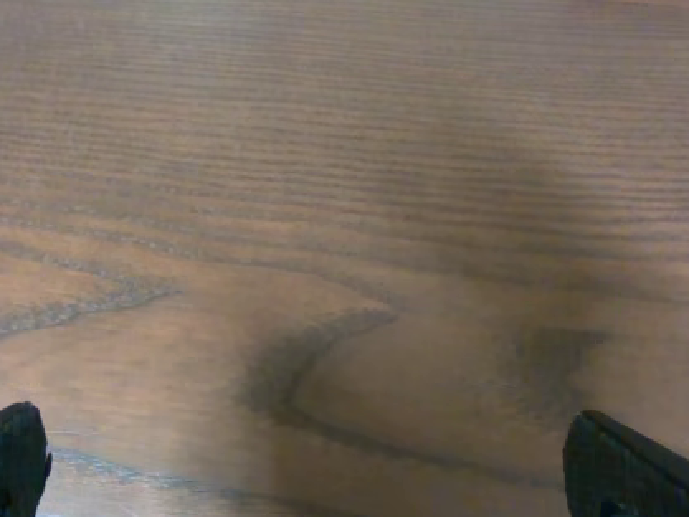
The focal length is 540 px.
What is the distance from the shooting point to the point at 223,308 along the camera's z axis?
0.629 ft

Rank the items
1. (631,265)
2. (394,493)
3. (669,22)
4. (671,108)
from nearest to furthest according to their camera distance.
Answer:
(394,493) < (631,265) < (671,108) < (669,22)

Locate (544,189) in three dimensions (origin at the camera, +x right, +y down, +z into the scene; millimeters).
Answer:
(82, -29, 228)

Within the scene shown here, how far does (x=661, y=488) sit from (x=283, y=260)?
0.15 metres

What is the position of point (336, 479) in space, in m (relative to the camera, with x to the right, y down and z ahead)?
(-0.003, 0.071, 0.172)

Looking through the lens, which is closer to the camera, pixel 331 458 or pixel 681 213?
pixel 331 458

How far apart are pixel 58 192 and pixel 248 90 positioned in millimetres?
92

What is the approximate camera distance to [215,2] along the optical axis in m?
0.26

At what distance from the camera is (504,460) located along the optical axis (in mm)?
180

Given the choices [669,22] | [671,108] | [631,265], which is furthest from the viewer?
[669,22]

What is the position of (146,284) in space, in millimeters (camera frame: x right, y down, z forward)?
(-73, 10, 192)

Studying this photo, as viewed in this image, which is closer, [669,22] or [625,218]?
[625,218]

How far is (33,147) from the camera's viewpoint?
8.34 inches

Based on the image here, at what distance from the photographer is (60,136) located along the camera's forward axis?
0.707ft

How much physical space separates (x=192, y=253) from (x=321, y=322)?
0.182 feet

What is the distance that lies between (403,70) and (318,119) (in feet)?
0.16

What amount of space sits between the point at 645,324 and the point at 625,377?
0.076 feet

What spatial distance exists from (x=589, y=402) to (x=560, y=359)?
0.02m

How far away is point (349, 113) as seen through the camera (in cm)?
23.5

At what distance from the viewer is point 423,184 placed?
22.3cm

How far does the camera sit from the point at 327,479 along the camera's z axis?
17.2 cm

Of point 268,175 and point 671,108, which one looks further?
point 671,108

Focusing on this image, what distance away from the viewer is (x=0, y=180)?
0.669 ft
